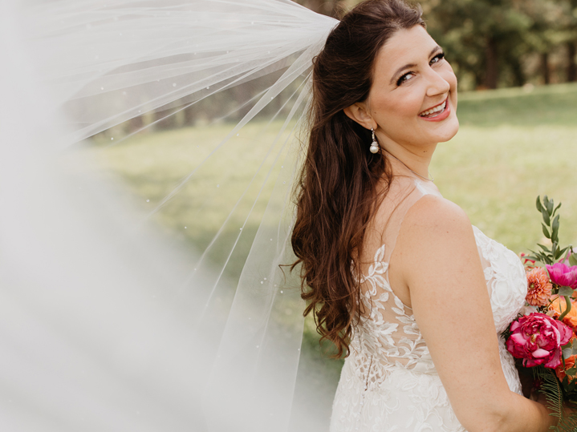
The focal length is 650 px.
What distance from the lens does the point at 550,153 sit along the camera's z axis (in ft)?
37.6

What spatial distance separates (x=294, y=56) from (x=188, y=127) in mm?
448

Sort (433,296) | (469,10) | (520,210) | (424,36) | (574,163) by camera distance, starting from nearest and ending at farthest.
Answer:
(433,296), (424,36), (520,210), (574,163), (469,10)

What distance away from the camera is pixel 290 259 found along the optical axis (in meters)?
2.31

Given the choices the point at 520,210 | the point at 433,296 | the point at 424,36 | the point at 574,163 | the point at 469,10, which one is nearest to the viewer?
the point at 433,296

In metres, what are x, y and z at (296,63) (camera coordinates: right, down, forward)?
(0.03, -0.54, 2.27)

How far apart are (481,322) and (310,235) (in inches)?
27.0

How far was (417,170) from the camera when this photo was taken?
2.14 metres

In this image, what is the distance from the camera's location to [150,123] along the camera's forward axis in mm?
2043

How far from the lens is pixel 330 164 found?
2193mm

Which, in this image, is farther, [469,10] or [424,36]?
[469,10]

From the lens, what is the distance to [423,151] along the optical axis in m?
2.14

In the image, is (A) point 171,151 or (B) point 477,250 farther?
(A) point 171,151

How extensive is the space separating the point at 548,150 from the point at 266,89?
1070 cm

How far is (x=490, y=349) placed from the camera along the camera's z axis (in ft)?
5.66

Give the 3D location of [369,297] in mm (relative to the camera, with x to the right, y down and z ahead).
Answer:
(245, 247, 1946)

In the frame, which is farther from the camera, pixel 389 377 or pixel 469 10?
pixel 469 10

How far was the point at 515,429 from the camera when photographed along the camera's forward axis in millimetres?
1850

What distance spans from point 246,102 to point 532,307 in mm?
1178

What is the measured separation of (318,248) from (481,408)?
70cm

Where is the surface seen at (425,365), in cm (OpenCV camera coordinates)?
(43, 47, 200)

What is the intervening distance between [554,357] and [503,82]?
144 ft

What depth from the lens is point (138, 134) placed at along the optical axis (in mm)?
2053
